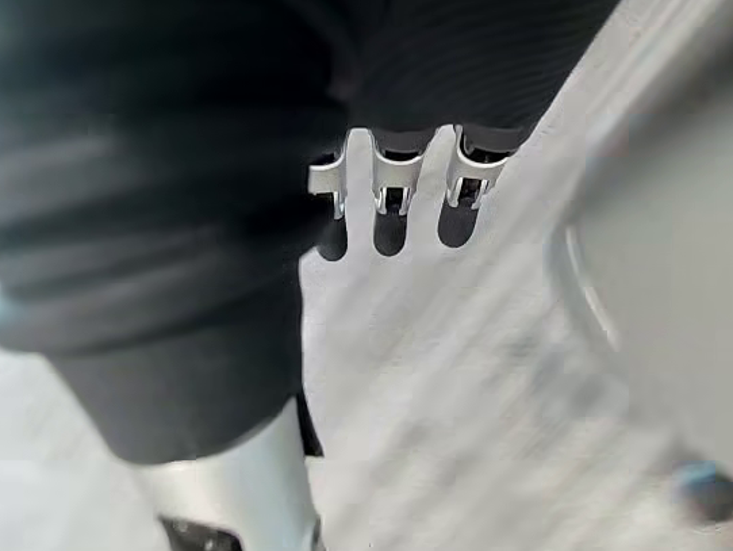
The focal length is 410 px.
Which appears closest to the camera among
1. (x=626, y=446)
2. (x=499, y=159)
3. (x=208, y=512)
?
(x=208, y=512)

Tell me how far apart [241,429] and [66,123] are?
0.149ft

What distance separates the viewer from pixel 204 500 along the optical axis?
6.2 centimetres

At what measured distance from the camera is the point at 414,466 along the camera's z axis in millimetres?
654

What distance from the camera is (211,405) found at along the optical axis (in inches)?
2.30

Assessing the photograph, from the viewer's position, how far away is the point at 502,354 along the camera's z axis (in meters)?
0.61

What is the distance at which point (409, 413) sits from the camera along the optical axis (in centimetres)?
64.2

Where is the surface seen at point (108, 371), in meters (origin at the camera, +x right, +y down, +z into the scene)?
(-0.034, 0.013, 0.053)

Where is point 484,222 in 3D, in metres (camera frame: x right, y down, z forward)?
(0.165, -0.073, 0.580)

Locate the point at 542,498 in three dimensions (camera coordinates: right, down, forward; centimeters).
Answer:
(25.5, 32.4, 59.6)

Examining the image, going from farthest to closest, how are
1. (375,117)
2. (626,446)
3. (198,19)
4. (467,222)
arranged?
(626,446) > (467,222) > (375,117) > (198,19)

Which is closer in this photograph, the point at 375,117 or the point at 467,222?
the point at 375,117

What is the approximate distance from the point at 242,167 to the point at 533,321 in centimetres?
60.9

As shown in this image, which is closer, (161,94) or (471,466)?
(161,94)

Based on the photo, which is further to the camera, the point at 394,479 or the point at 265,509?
the point at 394,479

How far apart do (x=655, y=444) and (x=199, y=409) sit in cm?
66.7

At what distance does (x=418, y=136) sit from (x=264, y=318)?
99 millimetres

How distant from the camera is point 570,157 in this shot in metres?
0.56

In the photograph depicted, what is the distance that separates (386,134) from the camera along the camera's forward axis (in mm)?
140

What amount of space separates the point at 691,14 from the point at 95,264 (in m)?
0.71

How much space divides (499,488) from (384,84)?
2.204 feet

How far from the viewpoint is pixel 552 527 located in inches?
23.30

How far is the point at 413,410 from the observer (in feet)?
2.11
